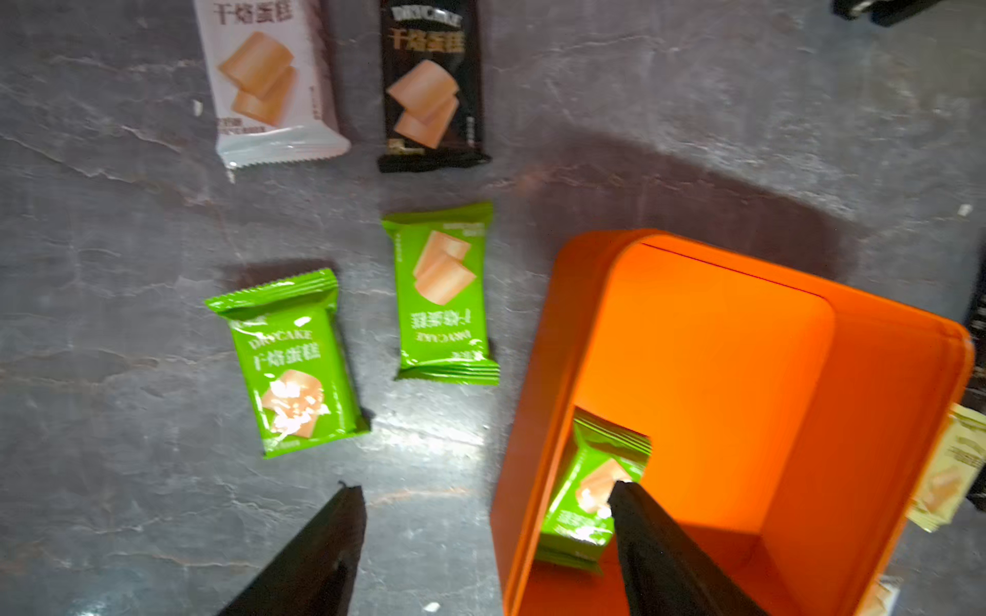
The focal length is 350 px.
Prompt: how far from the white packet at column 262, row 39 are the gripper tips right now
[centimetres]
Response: 18.4

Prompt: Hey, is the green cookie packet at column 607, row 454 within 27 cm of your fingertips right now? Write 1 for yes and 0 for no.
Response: 1

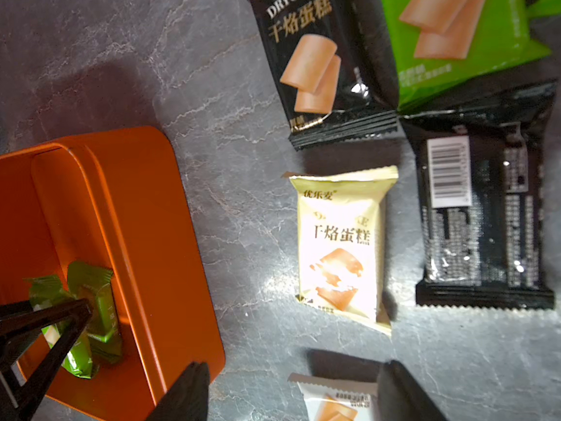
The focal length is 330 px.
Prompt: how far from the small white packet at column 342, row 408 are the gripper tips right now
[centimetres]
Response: 12.0

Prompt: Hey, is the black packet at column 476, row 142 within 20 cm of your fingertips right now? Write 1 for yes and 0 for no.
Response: 1

